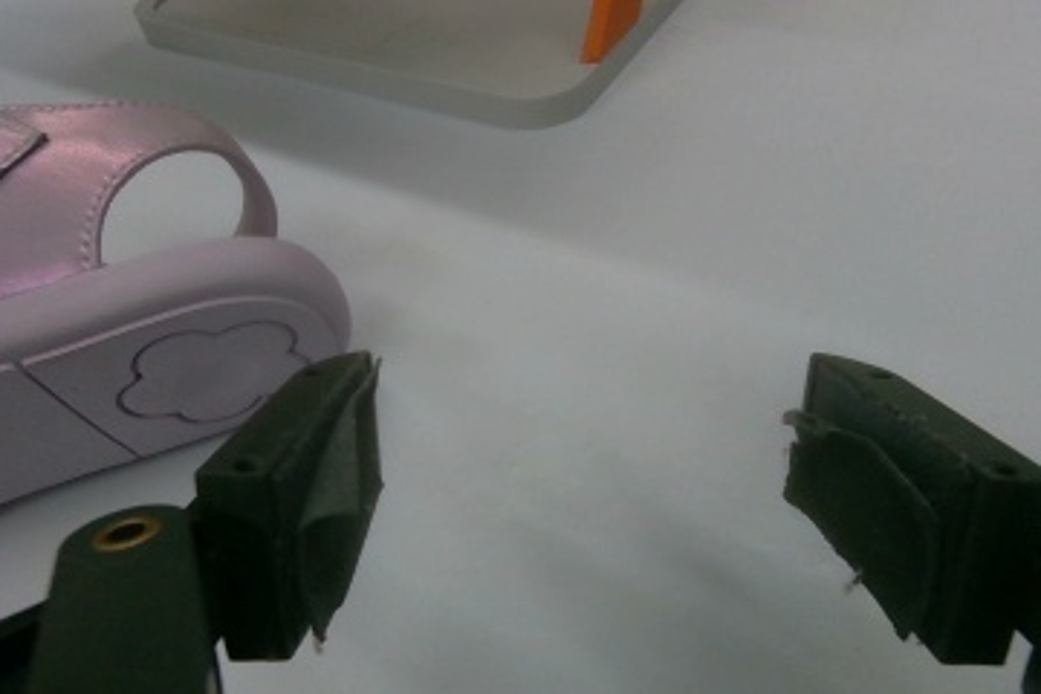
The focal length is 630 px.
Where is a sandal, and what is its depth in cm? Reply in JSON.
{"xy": [102, 362], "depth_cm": 11.4}
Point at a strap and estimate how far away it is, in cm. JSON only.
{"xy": [24, 166], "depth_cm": 11.5}
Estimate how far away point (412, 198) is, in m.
0.207
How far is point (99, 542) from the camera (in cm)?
6.1
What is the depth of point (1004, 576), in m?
0.065
